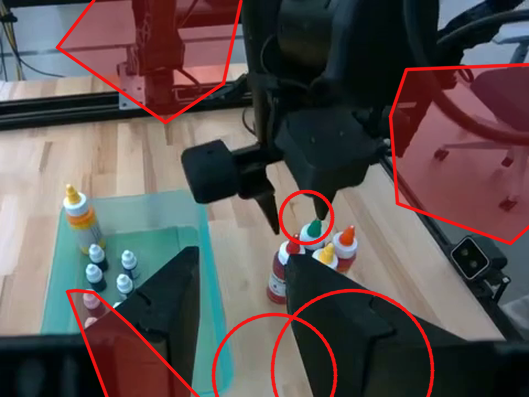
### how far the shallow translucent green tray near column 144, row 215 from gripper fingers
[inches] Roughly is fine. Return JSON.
{"result_in": 17}

